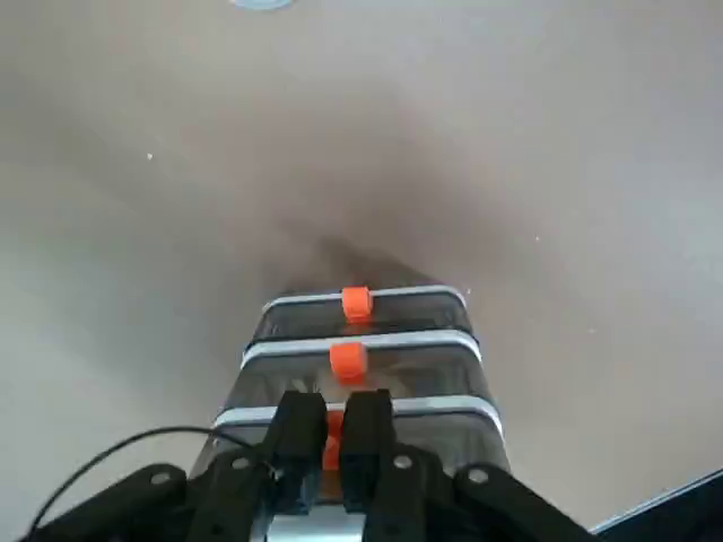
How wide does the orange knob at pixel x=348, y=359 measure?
approximately 0.017 m
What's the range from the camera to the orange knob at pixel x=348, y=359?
approximately 0.205 m
